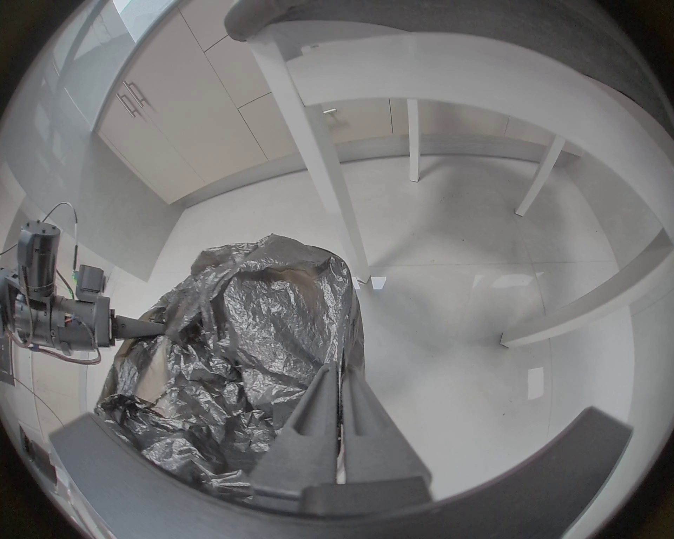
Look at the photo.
What's the depth to the spot at pixel column 280, row 227 in millimeters?
Answer: 565
What's the distance to the spot at pixel column 402, row 405 from the camera position in millimeters?
Answer: 277
distance from camera to the spot at pixel column 460, row 255 in millimeters?
Answer: 373
Check whether the distance from the camera to the spot at pixel column 246, row 196 is below 1000 mm. Reply YES or NO.
Answer: YES
Which is nearer in depth, the spot at pixel column 219, row 173 or the spot at pixel column 416, row 384?
Answer: spot at pixel column 416, row 384
